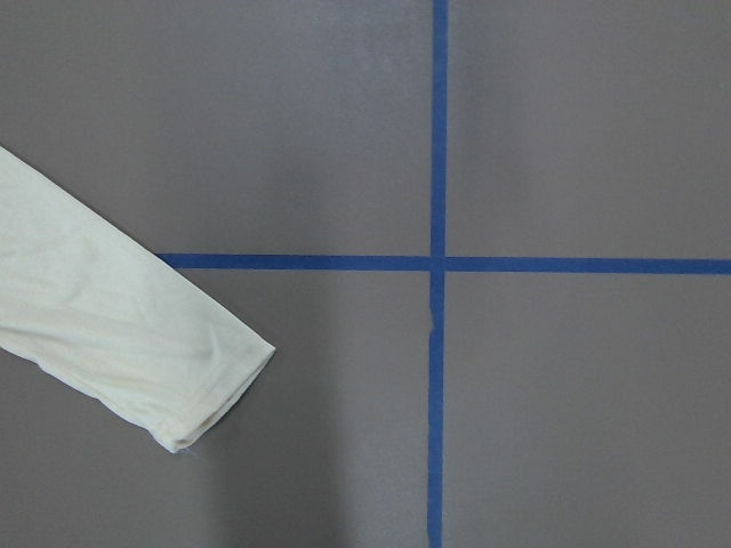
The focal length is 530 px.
Operator: What's the 3D distance the spot at x=142, y=98 to the spot at x=81, y=47, in m?
Robot: 0.056 m.
Operator: Determine whether the spot at x=142, y=98 is located at a distance greater than 0.7 m from the camera. Answer yes or no.
Robot: No.
Operator: Is the spot at x=330, y=235 out past 0.5 m from the camera? Answer yes or no.
Robot: No.
